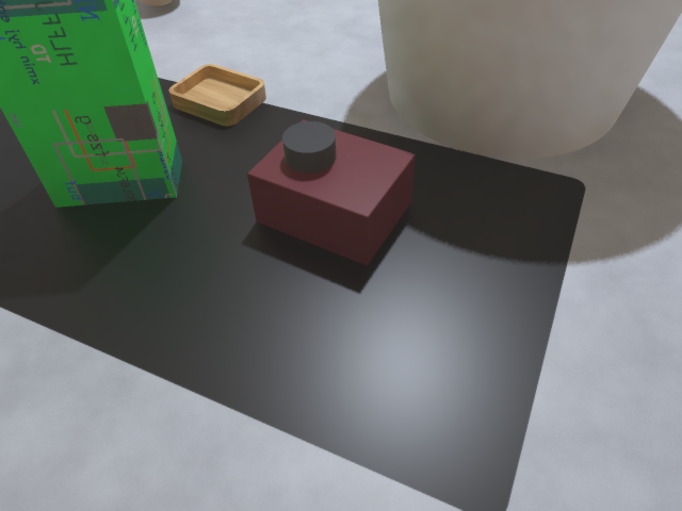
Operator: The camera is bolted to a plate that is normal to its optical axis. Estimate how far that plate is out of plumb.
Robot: Approximately 48 degrees
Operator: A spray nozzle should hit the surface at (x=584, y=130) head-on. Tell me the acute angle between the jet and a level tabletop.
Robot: Approximately 9 degrees
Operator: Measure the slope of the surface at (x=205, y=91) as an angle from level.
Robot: Approximately 0 degrees
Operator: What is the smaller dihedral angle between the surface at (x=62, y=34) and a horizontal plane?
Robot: Approximately 90 degrees
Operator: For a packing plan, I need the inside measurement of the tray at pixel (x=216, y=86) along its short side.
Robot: Approximately 53 millimeters
